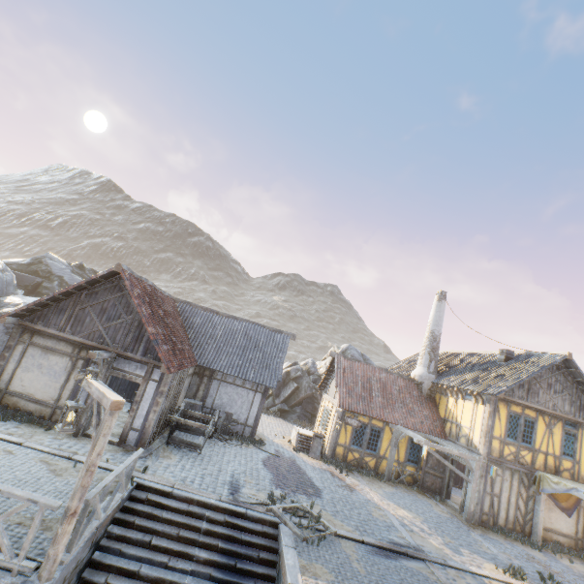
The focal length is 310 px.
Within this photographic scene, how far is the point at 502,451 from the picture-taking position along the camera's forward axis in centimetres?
1524

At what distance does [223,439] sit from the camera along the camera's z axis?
1510 cm

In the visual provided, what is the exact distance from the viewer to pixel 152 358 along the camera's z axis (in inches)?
444

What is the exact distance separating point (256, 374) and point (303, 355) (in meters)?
58.0

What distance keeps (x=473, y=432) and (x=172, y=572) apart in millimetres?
14828

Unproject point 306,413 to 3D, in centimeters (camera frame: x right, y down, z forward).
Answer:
(116, 997, 2558)

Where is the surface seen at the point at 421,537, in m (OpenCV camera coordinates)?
(4.66, 8.89, 11.37)

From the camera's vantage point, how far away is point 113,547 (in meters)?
7.62

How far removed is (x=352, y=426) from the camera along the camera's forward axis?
1706cm

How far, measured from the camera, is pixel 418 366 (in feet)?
68.4

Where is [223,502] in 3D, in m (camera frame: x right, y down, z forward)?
(-2.08, 6.34, 9.39)

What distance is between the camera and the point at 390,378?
20151mm

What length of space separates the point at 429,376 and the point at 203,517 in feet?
52.3

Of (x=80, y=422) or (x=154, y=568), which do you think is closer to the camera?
(x=154, y=568)

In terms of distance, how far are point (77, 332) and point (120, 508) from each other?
6035 mm

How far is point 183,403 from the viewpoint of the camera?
49.6 ft

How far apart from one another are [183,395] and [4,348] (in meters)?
7.51

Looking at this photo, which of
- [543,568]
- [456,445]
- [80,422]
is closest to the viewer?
[80,422]

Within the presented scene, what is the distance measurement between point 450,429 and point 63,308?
19.8m

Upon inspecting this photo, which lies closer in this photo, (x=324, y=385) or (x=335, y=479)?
(x=335, y=479)

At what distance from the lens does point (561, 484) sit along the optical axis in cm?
1391

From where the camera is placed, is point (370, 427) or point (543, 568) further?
point (370, 427)

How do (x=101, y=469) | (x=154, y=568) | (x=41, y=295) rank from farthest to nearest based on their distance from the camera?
(x=41, y=295) > (x=101, y=469) > (x=154, y=568)
